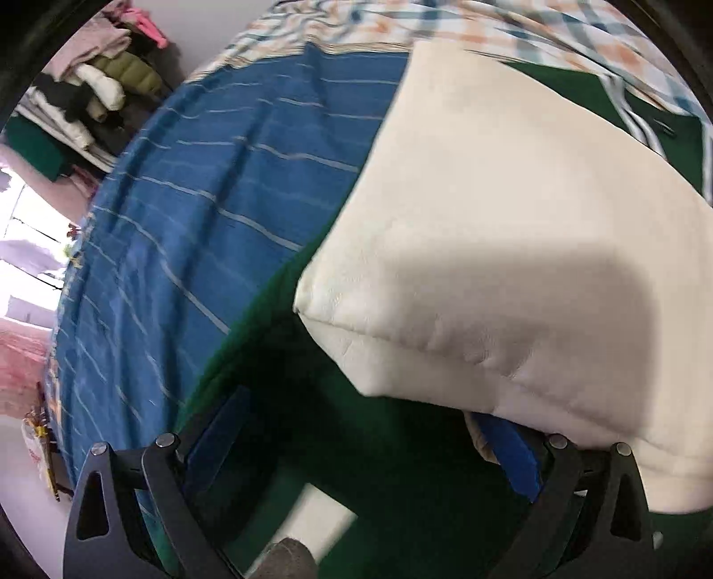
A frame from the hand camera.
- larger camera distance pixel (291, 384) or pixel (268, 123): pixel (268, 123)
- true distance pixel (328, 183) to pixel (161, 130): 411 mm
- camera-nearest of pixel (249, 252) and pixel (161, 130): pixel (249, 252)
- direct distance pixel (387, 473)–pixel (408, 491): 14 mm
